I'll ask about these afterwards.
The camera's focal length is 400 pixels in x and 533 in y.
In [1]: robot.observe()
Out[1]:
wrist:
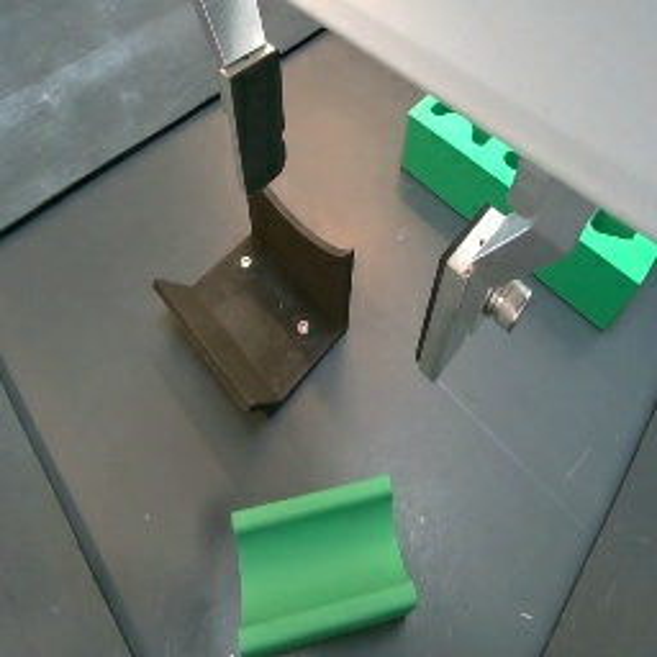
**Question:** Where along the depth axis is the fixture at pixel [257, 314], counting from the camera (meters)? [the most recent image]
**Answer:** approximately 0.34 meters

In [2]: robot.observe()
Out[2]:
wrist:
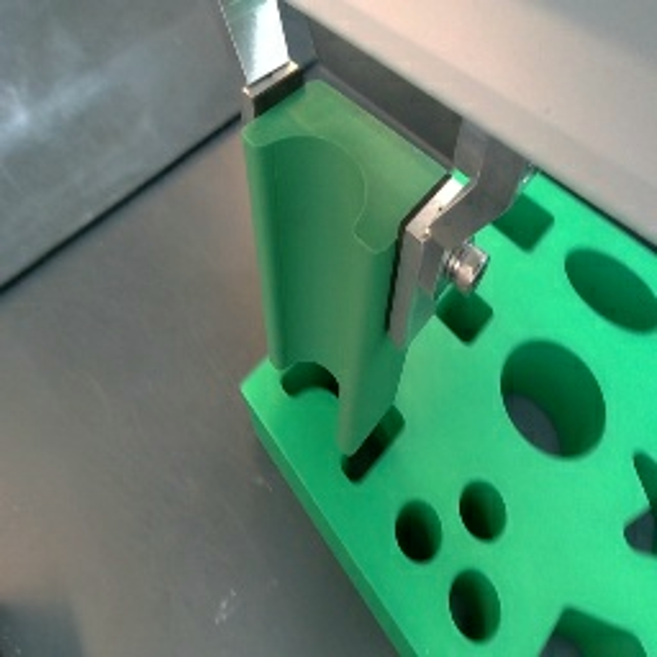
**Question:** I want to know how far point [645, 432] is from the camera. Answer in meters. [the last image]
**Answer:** approximately 0.20 meters

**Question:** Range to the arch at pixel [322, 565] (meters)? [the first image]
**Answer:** approximately 0.25 meters

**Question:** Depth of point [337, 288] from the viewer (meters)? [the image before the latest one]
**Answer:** approximately 0.31 meters

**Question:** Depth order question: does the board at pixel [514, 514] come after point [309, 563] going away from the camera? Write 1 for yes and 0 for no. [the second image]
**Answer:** 0

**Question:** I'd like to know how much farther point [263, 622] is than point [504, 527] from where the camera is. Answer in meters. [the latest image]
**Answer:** approximately 0.03 meters

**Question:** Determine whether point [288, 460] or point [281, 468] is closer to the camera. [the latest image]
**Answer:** point [288, 460]

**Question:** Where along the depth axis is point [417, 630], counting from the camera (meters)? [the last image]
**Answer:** approximately 0.17 meters

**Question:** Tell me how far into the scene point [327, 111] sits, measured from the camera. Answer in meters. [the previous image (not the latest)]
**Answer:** approximately 0.48 meters

